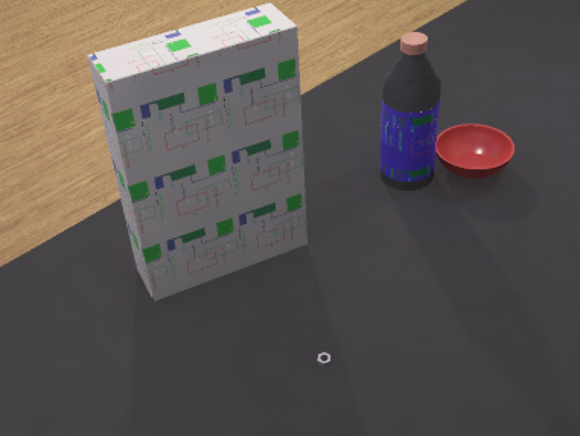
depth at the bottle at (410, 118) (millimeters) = 991
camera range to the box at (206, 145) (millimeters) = 840
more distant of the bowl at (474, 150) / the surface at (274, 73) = bowl at (474, 150)
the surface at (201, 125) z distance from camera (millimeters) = 824
